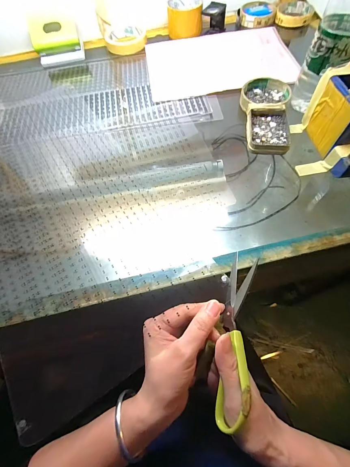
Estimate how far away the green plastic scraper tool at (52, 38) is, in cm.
49.3
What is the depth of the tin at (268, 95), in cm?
40.3
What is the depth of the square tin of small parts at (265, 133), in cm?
36.6
